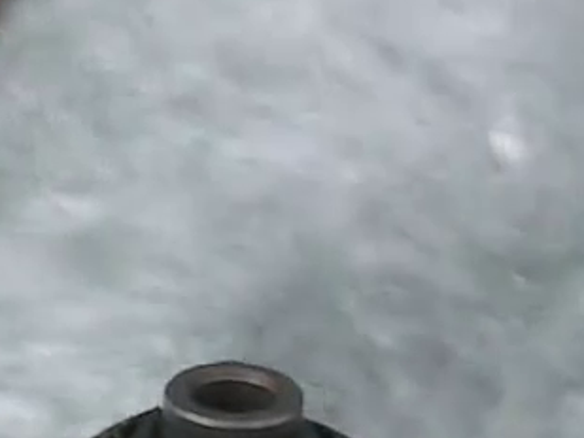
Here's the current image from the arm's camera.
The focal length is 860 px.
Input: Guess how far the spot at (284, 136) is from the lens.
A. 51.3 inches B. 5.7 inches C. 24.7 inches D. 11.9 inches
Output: B.
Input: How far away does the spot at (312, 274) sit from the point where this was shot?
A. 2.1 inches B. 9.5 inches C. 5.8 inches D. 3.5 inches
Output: C.
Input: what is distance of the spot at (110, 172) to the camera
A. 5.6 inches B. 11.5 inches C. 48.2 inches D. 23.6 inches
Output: A.
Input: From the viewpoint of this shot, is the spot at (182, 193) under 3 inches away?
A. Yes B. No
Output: B.
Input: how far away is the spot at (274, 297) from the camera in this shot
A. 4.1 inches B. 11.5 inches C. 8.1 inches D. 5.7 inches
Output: D.
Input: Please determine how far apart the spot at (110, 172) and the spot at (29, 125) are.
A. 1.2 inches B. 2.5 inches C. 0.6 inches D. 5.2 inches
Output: C.
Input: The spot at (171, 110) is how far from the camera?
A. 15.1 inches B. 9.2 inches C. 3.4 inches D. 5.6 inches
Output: D.
